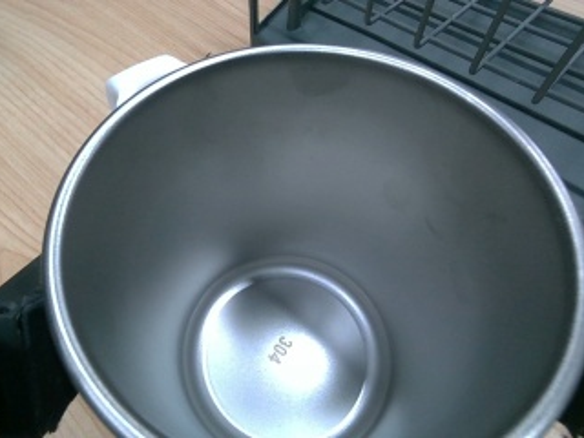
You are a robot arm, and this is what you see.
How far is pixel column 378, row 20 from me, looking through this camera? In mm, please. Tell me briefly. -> 228 millimeters from the camera.
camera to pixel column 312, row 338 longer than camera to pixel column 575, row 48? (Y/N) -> N.
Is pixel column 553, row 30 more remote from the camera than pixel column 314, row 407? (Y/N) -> Y.
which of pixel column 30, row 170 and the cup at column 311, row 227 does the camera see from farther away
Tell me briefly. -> Pixel column 30, row 170 sits farther back.
